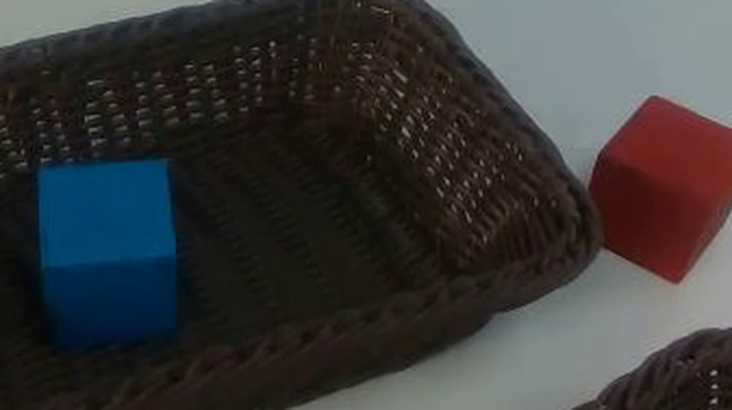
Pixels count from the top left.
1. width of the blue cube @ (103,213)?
4.8 centimetres
